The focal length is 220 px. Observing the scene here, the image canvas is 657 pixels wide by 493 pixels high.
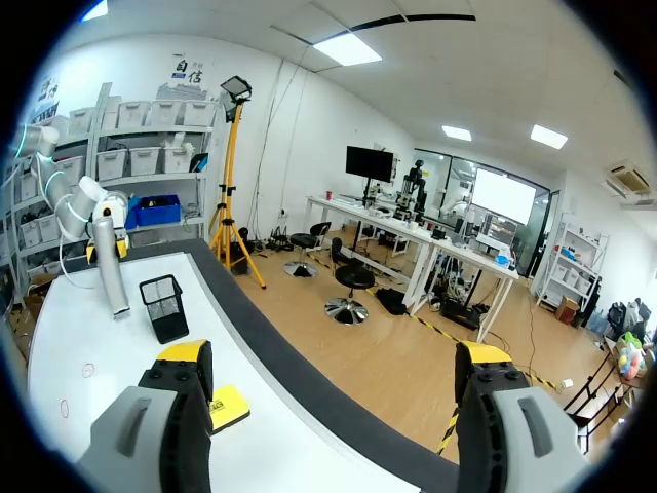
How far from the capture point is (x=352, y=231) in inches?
169.04

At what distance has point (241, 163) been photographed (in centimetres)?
229.1

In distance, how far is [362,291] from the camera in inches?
85.58

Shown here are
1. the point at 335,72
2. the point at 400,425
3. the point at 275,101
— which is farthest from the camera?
the point at 335,72

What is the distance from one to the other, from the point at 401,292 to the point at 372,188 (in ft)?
5.995

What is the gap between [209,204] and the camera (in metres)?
2.149

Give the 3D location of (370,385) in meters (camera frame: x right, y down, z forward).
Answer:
(0.215, 0.801, 1.107)

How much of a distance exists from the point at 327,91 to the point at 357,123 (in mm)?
899

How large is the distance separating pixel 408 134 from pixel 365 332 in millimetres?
5132

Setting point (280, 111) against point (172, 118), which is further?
point (280, 111)

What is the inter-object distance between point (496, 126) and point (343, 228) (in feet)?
11.810

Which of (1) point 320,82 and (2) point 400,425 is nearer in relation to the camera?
(2) point 400,425

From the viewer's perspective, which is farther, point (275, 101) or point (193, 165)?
point (275, 101)

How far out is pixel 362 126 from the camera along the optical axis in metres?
3.554

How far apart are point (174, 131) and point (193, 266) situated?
1.552 m

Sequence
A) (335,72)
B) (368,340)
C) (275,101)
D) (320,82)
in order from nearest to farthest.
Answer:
(368,340) < (275,101) < (335,72) < (320,82)

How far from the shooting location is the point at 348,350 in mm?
1374

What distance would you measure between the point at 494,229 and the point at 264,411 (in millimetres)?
2093

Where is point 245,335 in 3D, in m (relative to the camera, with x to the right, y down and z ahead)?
(-0.175, 0.165, 0.382)

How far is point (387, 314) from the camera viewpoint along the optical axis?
184.7cm

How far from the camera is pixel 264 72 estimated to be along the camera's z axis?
6.347 ft

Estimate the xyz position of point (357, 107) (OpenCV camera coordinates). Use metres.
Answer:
(0.429, -2.621, 3.284)

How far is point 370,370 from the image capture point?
1.223 meters
